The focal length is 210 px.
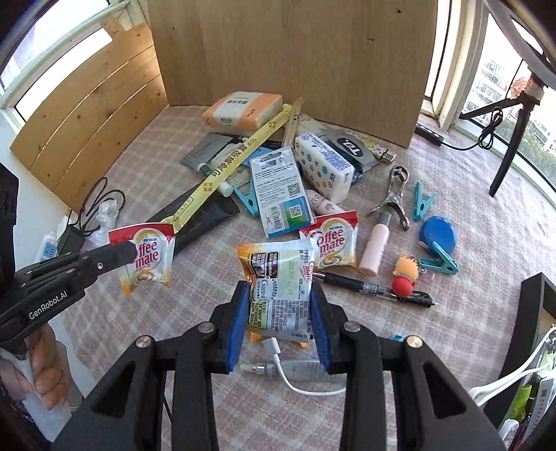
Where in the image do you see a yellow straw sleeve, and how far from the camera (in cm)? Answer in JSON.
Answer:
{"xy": [229, 163], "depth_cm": 24.9}

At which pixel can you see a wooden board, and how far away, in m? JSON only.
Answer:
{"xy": [291, 51], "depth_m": 0.228}

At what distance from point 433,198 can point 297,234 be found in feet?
0.587

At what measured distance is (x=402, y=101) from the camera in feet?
0.690

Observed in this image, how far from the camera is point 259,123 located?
10.68 inches

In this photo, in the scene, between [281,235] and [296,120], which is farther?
[296,120]

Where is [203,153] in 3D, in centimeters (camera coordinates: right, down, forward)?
(-11.3, -11.6, 29.1)

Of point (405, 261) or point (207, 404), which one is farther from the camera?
point (405, 261)

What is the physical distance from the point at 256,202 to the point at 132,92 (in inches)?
17.73

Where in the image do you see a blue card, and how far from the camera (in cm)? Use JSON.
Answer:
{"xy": [281, 194], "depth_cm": 23.2}

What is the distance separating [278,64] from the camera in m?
0.252

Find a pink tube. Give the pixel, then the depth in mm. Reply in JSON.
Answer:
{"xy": [375, 246], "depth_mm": 193}

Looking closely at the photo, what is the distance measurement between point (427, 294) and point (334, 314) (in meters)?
0.155

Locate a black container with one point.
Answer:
(535,312)

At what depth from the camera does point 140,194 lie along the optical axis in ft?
0.985

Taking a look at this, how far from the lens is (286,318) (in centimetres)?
10.1

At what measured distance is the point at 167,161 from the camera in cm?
32.3

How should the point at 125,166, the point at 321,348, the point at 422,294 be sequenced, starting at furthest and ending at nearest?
the point at 125,166 → the point at 422,294 → the point at 321,348

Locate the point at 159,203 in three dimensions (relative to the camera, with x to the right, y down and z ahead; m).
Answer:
(-0.178, -0.041, 0.282)

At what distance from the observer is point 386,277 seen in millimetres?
195

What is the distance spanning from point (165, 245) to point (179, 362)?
0.121 m

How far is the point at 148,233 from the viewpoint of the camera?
148 millimetres

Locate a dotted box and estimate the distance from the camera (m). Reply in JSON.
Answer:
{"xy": [323, 167], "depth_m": 0.202}
